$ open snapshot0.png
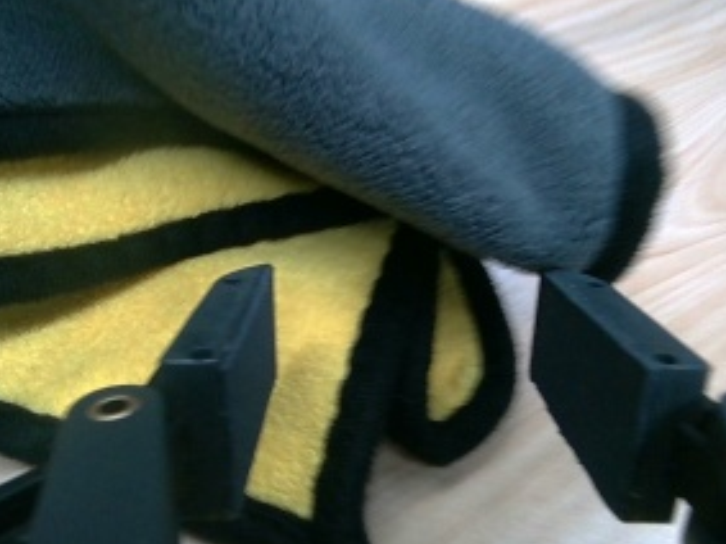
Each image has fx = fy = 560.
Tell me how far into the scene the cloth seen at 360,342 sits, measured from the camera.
approximately 4.4 in
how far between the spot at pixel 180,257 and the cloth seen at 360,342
approximately 1.8 in
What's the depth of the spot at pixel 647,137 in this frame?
approximately 4.4 in
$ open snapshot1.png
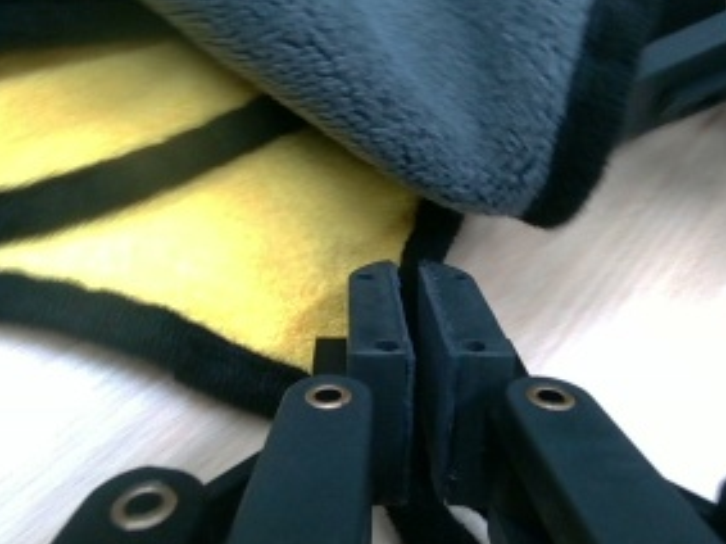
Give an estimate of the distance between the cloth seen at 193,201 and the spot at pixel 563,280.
approximately 3.6 in
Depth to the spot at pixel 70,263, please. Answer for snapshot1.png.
approximately 4.0 in
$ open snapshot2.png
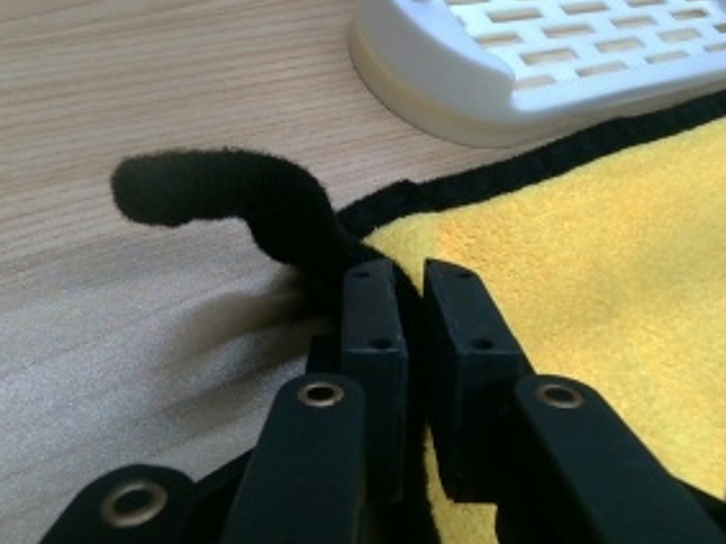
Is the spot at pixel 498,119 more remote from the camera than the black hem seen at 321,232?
yes
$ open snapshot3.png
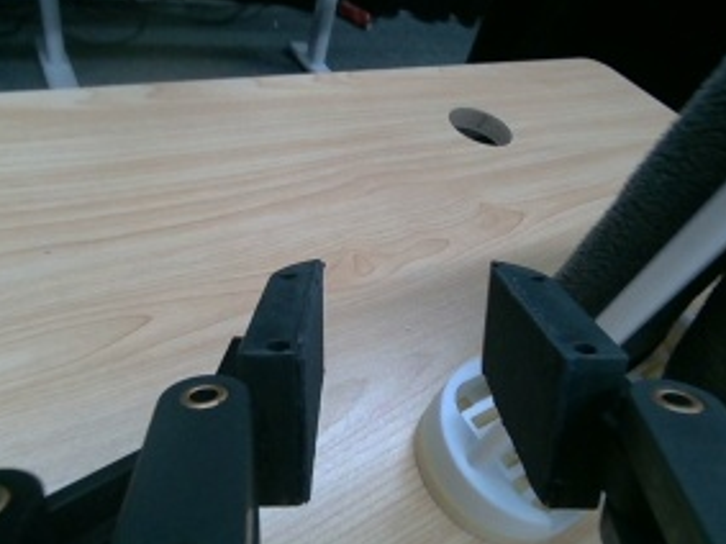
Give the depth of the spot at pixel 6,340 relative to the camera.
approximately 7.9 in
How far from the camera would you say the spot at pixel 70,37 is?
approximately 59.3 in
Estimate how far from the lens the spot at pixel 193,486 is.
approximately 2.1 in
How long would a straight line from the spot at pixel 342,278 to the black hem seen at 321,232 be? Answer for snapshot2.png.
approximately 0.5 in
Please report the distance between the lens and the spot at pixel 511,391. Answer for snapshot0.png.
approximately 4.4 in
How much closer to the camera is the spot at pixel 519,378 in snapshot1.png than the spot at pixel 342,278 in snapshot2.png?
1.0 in
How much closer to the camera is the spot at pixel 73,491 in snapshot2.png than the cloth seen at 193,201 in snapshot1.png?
2.0 in
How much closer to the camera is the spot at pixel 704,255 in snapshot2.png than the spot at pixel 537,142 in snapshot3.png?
10.6 in
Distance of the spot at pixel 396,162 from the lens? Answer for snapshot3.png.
approximately 13.8 in
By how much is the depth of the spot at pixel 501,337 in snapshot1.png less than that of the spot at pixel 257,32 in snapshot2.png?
2.9 in
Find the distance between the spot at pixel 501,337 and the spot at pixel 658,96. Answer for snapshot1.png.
approximately 3.7 in
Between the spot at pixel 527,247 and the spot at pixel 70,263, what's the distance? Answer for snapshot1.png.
approximately 4.0 in
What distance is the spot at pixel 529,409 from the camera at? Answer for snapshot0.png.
approximately 4.5 in
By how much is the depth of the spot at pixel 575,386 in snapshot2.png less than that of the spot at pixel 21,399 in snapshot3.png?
4.5 in
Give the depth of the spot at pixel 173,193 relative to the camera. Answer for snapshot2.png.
approximately 2.4 in
